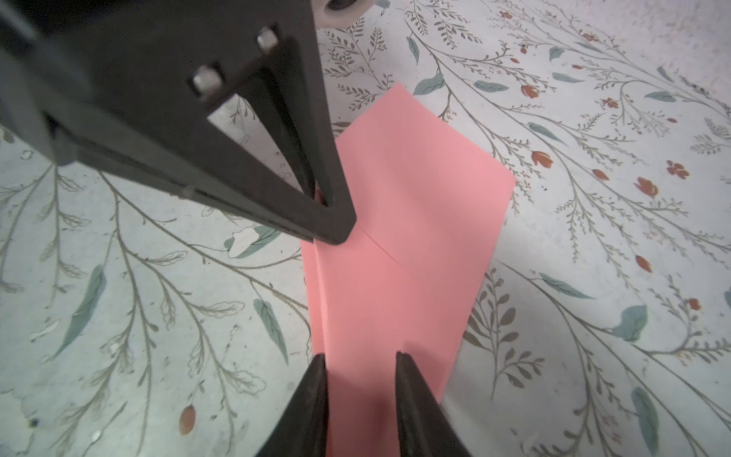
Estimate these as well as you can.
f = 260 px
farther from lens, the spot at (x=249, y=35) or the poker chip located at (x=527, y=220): Not in frame
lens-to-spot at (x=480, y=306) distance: 12.6 cm
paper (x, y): (x=415, y=222)
